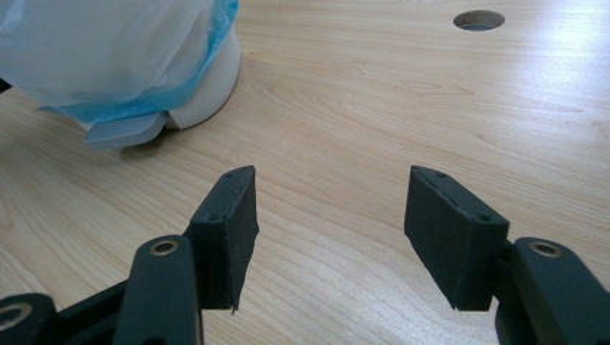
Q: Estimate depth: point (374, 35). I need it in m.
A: 0.355 m
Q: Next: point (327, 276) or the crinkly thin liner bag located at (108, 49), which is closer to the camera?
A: Point (327, 276)
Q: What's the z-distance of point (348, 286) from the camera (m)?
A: 0.172 m
